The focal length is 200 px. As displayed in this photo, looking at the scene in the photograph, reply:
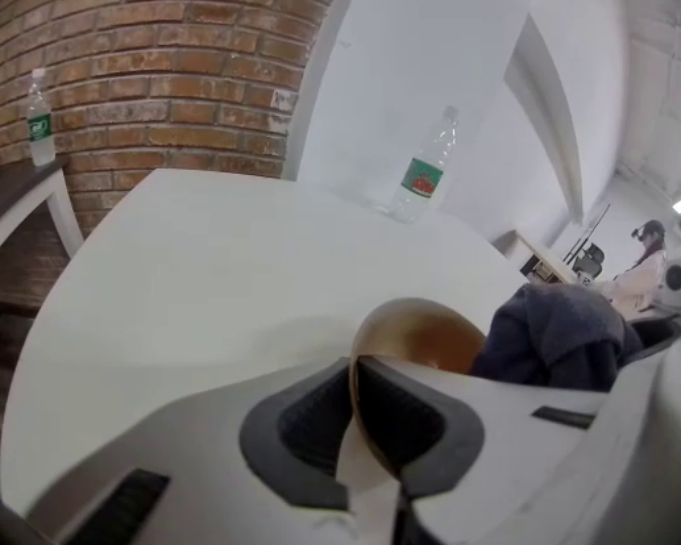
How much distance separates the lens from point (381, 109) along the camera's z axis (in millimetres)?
293

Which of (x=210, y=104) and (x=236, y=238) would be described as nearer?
(x=236, y=238)

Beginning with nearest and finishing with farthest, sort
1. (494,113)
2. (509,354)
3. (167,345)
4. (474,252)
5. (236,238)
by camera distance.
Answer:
(509,354) < (167,345) < (236,238) < (474,252) < (494,113)

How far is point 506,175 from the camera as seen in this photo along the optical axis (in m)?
0.79

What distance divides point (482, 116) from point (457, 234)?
1.036 ft

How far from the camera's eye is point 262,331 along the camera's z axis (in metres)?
0.13

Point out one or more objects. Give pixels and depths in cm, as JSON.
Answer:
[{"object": "brown bowl", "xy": [420, 331], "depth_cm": 13.8}]

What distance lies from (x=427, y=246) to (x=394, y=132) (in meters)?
0.24

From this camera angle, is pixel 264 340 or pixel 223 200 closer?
pixel 264 340

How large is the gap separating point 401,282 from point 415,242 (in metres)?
0.12

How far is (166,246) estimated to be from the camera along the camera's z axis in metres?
0.15

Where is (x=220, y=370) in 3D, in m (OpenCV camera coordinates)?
(-0.073, 0.060, 0.104)

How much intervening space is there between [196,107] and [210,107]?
31 mm

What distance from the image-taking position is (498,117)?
0.53m

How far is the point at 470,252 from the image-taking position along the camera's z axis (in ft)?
1.26

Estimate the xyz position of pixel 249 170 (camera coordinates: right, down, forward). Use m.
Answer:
(-0.240, -0.266, 0.456)

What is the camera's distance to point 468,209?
0.87 meters

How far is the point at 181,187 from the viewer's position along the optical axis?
222 millimetres
